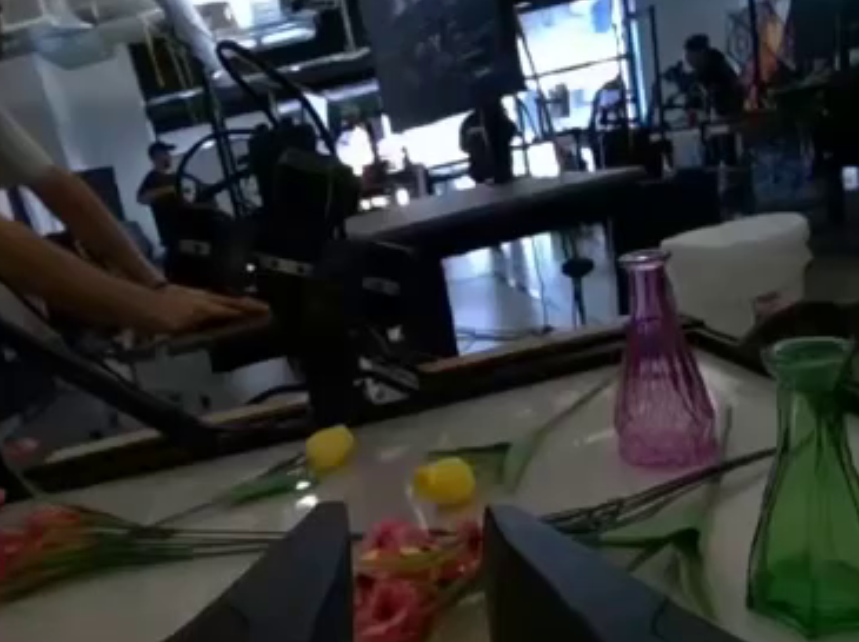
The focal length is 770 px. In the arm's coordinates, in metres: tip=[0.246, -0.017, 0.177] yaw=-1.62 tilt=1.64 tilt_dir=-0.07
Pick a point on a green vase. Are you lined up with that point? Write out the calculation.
Green vase: at (822, 589)
Where the gripper would land if it went straight down: below the picture
Gap right in the picture ≈ 0.170 m
Gap up in the picture ≈ 0.207 m
Picture right, in the arm's axes = (cos(yaw), sin(yaw)) = (cos(-1.62), sin(-1.62)) = (-0.049, -0.999)
Picture up, in the arm's axes = (-sin(yaw), cos(yaw)) = (0.999, -0.049)
Move = gap right × picture right + gap up × picture up = 0.170 × (-0.049, -0.999) + 0.207 × (0.999, -0.049) = (0.198, -0.180) m
New position = tip + move = (0.246, -0.017) + (0.198, -0.180) = (0.444, -0.197) m
Distance to move = √(0.198² + (-0.180)²) = 0.268 m
Lined up (within 0.02 m)? 0.268 ≥ 0.02, so no
